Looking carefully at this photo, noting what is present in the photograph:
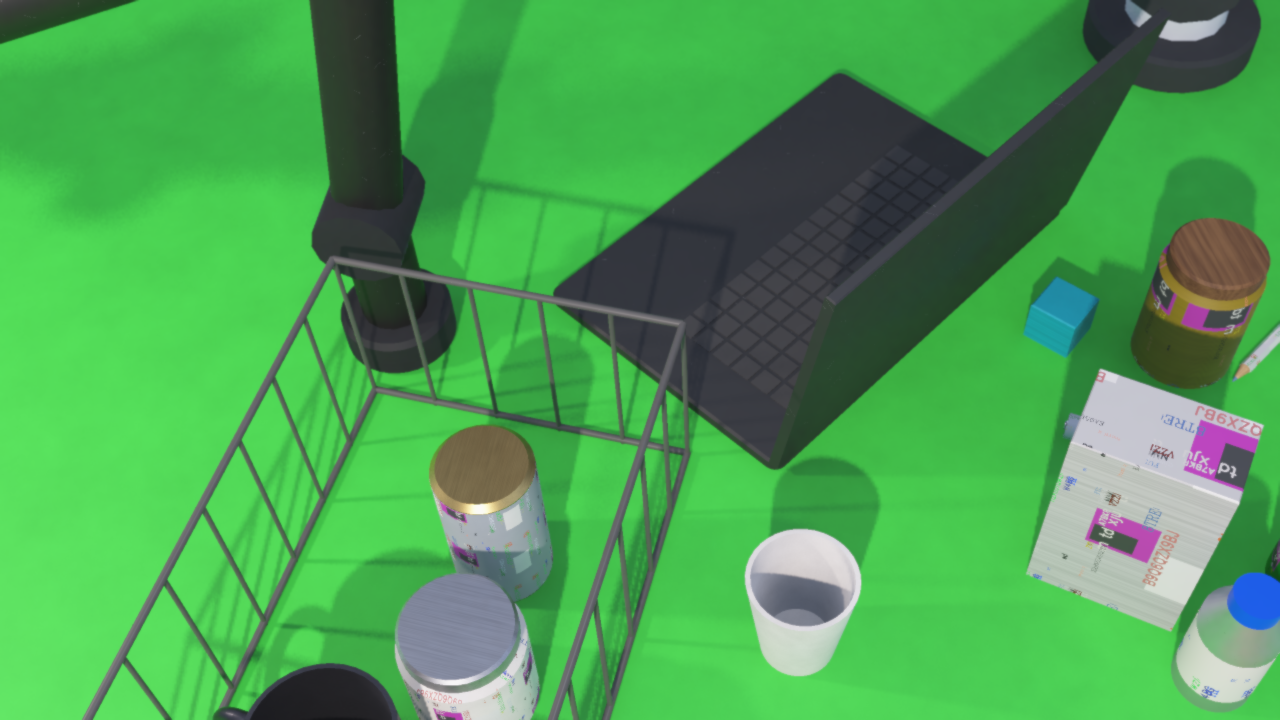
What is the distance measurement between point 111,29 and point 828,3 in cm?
66.9

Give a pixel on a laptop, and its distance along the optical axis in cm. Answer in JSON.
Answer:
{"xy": [817, 229], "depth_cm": 113.5}

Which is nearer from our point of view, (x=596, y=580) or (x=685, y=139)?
(x=596, y=580)

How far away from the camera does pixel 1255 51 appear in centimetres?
125.7

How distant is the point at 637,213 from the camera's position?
46.15 inches

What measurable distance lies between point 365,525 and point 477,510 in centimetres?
16.8

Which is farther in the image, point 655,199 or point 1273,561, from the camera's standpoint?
point 655,199

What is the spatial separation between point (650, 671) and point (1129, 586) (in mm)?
308

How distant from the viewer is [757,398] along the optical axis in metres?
1.039

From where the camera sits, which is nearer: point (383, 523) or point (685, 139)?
point (383, 523)

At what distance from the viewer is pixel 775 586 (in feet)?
3.016

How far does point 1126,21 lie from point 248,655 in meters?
0.880

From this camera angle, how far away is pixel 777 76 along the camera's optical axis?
1.265m

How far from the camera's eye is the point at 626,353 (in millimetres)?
1072

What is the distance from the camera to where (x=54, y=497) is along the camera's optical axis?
1.028m

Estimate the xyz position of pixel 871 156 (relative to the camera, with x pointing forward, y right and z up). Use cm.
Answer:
(118.3, 19.0, 16.7)

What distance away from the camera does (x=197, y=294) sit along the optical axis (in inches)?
44.89

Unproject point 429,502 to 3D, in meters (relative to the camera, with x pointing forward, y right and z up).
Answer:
(1.011, -0.148, -0.100)
